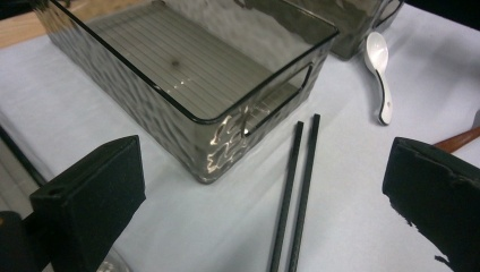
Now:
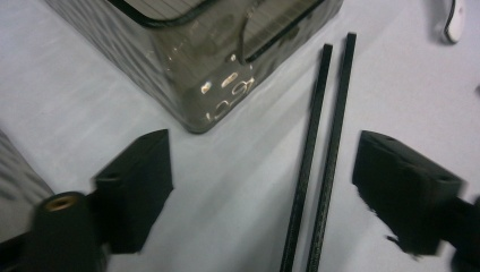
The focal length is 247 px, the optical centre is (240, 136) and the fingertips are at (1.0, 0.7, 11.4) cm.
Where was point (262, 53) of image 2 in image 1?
[255, 130]
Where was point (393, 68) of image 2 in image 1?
[346, 141]
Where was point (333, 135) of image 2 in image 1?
[304, 188]
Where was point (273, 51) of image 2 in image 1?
[262, 127]
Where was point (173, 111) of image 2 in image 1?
[190, 167]
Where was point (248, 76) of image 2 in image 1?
[245, 144]
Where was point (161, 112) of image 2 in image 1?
[178, 166]
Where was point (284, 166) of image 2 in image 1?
[269, 210]
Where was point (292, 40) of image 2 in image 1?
[276, 118]
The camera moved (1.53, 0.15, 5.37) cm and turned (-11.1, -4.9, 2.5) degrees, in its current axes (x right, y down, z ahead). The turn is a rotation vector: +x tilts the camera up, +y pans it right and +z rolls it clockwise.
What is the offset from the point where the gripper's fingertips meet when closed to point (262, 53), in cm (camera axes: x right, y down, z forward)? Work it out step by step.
Match in image 1: (255, 130)
Lens distortion: small
With the camera's turn undone = (255, 130) rotated by (11.1, 4.9, -2.5) degrees = (276, 80)
Disparity in y = 80 - 53 = 27 px
Pixels from centre = 80 - 136 = -56 px
Depth = (focal length * move down - pixels from centre * move ahead) / disparity = (247 * 0.15 - (-56) * 5.37) / 27 = (37.05 - (-300.72)) / 27 = 337.77 / 27 = 12.5 cm
Right of the camera = (x - centre x) * depth / focal length = (262 - 240) * 12.5 / 247 = 1.1 cm
Down from the camera = (y - centre y) * depth / focal length = (53 - 136) * 12.5 / 247 = -4.2 cm
From the fingertips = (right, down, depth) - fingertips = (1.1, -4.2, 12.5) - (1.0, 0.7, 11.4) = (0.1, -4.9, 1.1) cm
Would the fingertips close on that exact spot? no
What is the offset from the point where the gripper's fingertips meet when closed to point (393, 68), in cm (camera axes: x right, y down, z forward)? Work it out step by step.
Match in image 1: (346, 141)
Lens distortion: small
With the camera's turn undone = (346, 141) rotated by (11.1, 4.9, -2.5) degrees = (373, 86)
Disparity in x = 373 - 393 = -20 px
Pixels from centre = 373 - 240 = 133 px
Depth = (focal length * move right - pixels from centre * move ahead) / disparity = (247 * 1.53 - 133 * 5.37) / (-20) = (377.91 - 714.21) / (-20) = -336.3 / (-20) = 16.8 cm
Right of the camera = (x - centre x) * depth / focal length = (393 - 240) * 16.8 / 247 = 10.4 cm
Down from the camera = (y - centre y) * depth / focal length = (68 - 136) * 16.8 / 247 = -4.6 cm
From the fingertips = (right, down, depth) - fingertips = (10.4, -4.6, 16.8) - (1.0, 0.7, 11.4) = (9.4, -5.3, 5.4) cm
Would the fingertips close on that exact spot? no
